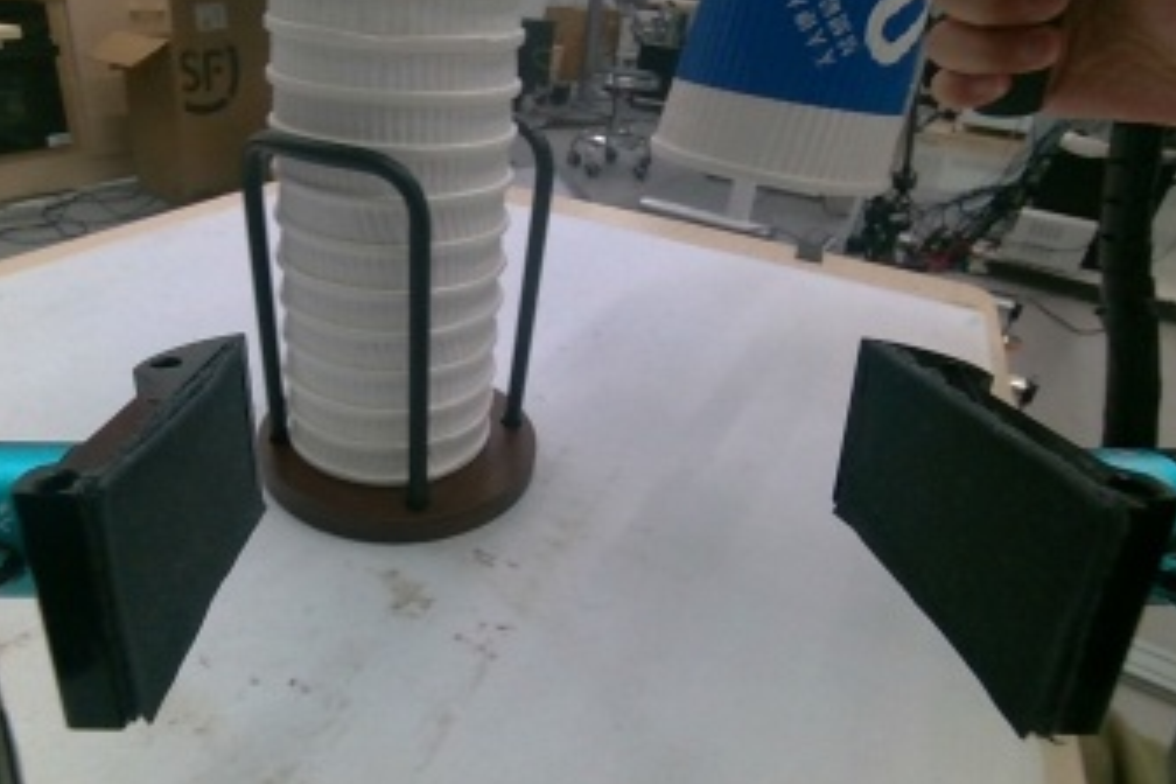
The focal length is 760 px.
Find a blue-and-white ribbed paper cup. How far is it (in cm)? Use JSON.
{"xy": [803, 61], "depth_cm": 21.3}
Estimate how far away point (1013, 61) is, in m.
0.276
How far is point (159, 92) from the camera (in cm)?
242.8
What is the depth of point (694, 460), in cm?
31.5
